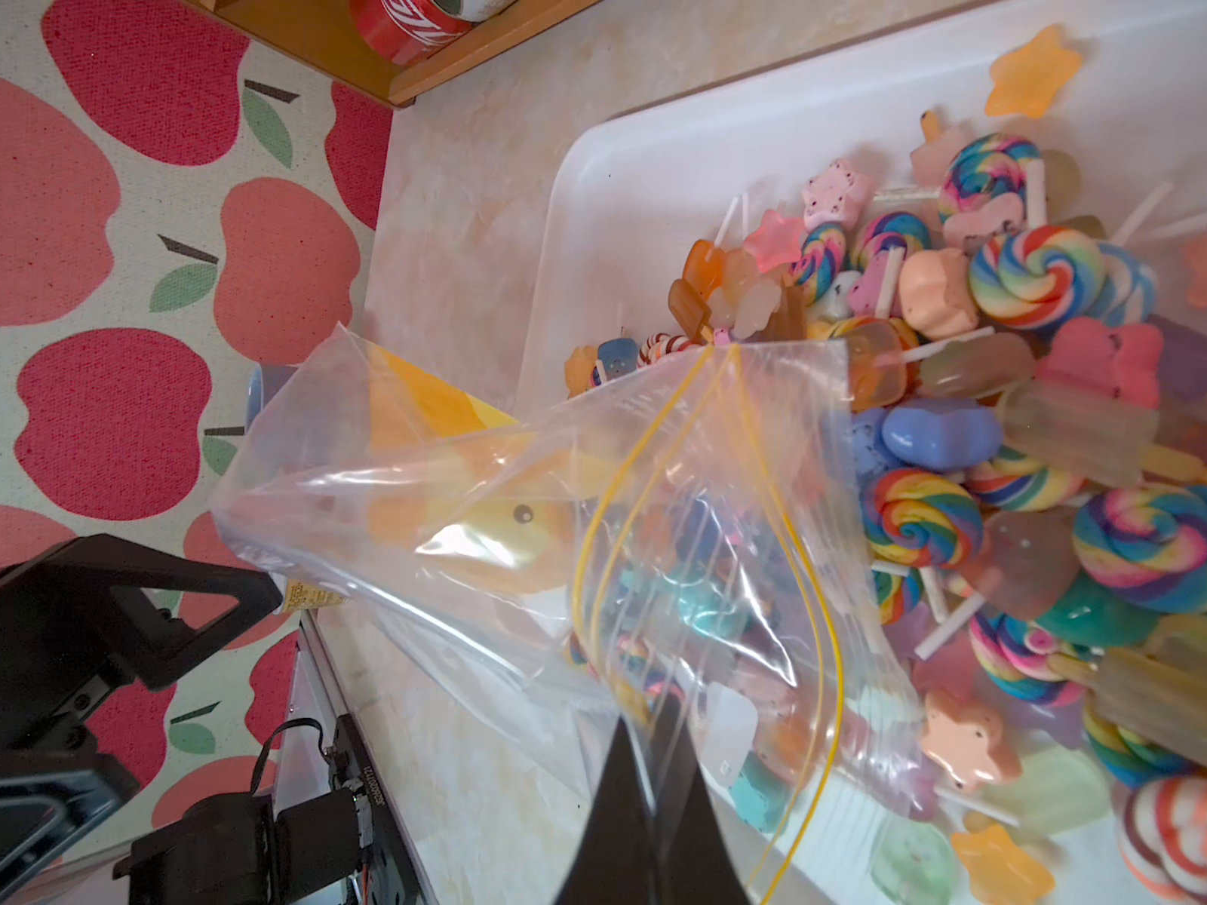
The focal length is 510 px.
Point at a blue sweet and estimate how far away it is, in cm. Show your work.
Location: (945, 435)
Edges: (940, 471), (942, 399)
Span in pixels = sqrt((942 - 940)**2 + (471 - 399)**2) = 72 px
Actual span ~ 1.6 cm
Distance = focal length * actual span / span in pixels = 510 * 1.6 / 72 = 11.3 cm
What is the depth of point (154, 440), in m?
0.52
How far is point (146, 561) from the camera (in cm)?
17.9
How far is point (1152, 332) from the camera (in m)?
0.10
